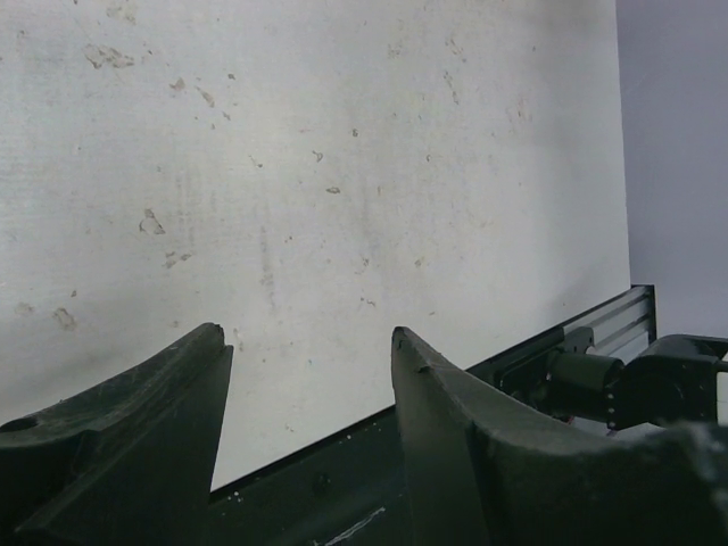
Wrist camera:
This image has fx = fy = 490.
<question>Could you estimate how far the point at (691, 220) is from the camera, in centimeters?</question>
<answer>66.8 cm</answer>
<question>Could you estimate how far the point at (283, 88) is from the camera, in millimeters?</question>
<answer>291 mm</answer>
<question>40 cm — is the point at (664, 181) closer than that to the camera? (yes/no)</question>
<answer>no</answer>
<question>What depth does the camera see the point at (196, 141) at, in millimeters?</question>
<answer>252 mm</answer>
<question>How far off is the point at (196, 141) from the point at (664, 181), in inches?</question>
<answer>25.5 in</answer>
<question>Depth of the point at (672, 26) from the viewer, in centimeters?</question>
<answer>64.5 cm</answer>
